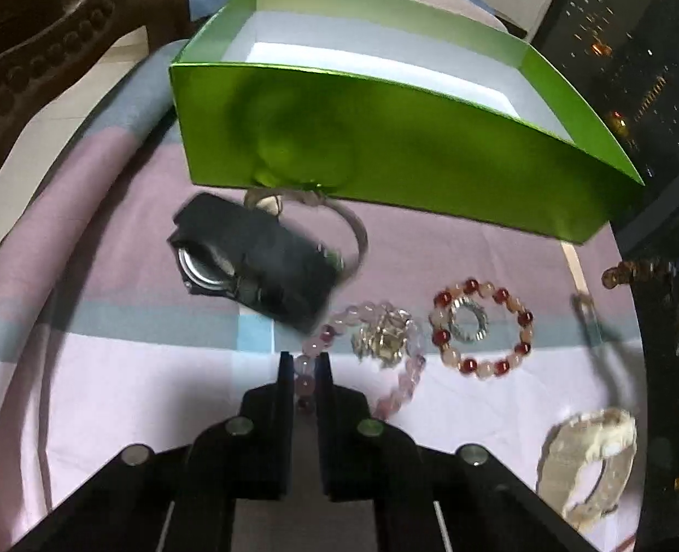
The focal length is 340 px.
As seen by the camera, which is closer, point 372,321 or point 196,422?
point 196,422

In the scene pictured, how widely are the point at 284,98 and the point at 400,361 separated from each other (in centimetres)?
11.5

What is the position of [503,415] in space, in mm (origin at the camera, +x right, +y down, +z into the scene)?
(78, 64, 134)

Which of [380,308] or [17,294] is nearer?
[17,294]

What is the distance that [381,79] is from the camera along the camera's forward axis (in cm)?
10.7

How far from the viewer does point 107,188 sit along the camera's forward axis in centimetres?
13.1

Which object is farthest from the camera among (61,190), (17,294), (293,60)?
(293,60)

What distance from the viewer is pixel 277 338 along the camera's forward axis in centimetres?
13.1

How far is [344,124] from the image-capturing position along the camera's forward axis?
125 mm

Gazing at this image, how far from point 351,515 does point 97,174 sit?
0.609ft

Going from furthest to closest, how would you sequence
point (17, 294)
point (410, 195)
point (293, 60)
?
point (293, 60) → point (410, 195) → point (17, 294)

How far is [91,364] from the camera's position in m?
0.106

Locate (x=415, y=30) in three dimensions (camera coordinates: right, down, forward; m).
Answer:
(0.078, -0.226, 0.247)

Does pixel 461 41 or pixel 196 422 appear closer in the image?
pixel 196 422

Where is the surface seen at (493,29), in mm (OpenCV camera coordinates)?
(159, -236, 235)

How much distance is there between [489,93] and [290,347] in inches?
12.31

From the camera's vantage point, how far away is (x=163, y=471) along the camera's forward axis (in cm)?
6.1

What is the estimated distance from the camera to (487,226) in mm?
186

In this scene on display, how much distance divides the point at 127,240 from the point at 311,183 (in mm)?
92

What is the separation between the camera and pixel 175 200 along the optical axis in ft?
0.494

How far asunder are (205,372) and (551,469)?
0.166 metres

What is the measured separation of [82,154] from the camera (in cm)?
12.2
